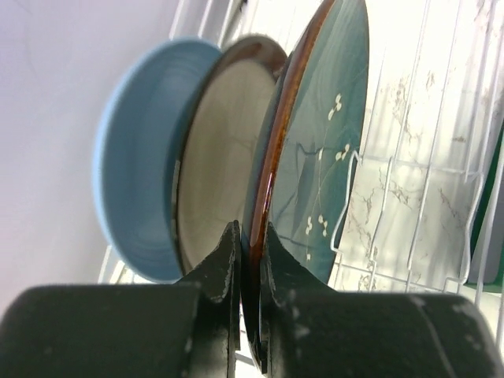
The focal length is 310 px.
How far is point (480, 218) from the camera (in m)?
0.29
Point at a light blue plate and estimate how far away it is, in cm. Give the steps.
Pixel: (146, 118)
Opposite edges: (128, 265), (168, 43)
Size in the image = √((168 - 128)² + (265 - 43)²) = 226 px
Actual size ≈ 15.0 cm
Distance = focal length · actual size / size in the image = 310 · 15.0 / 226 = 20.6 cm
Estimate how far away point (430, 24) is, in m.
0.34
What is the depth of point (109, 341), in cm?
3.1
